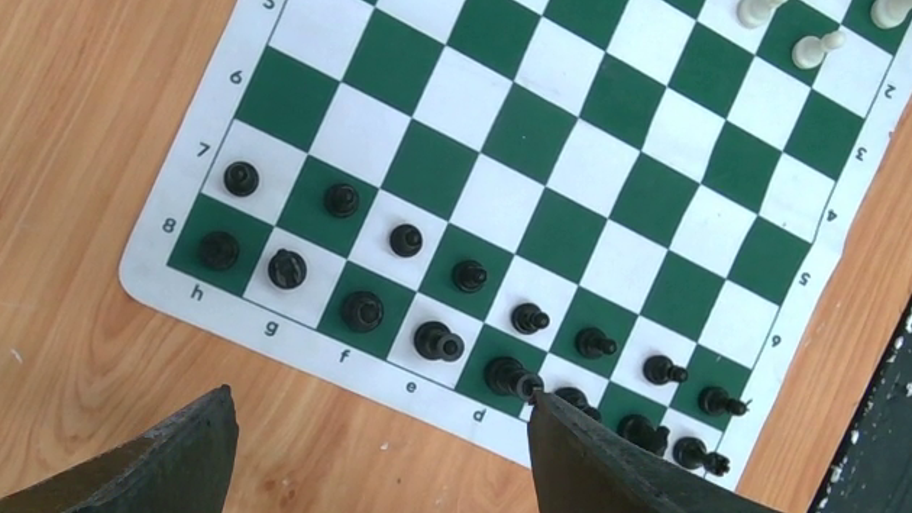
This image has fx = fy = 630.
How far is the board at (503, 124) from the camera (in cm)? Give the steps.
Physical span ≈ 33.5 cm
Edge pixels: (235, 11), (835, 265)
Span in pixels = √((835 − 235)² + (265 − 11)²) = 652 px
Depth = focal length × physical span / span in pixels = 630 × 33.5 / 652 = 32.4 cm
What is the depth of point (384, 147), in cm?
29.7
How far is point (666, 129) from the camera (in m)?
0.317
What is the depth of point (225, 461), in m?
0.139
